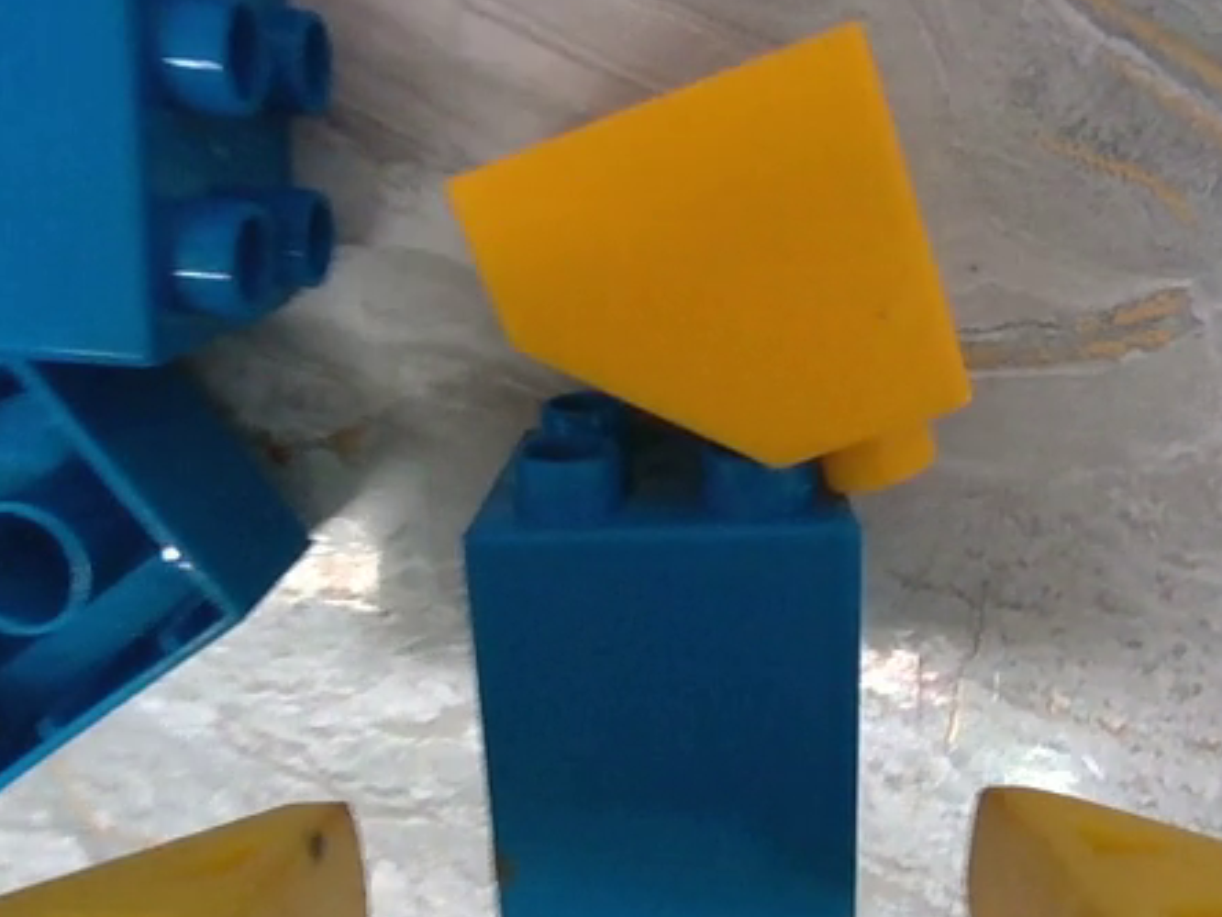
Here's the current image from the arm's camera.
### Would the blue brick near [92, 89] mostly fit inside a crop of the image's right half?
no

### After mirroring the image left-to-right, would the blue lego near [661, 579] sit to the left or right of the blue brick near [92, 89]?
left

